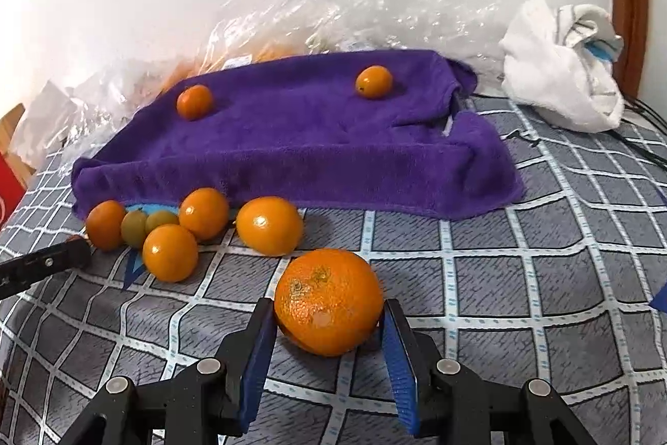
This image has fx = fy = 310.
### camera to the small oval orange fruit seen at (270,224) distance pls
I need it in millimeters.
156 mm

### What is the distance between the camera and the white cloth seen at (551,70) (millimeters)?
189 mm

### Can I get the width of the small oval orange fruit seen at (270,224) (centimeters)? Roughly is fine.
4 cm

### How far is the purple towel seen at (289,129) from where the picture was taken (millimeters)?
257 mm

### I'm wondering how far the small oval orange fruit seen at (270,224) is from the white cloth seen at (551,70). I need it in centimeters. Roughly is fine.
26 cm

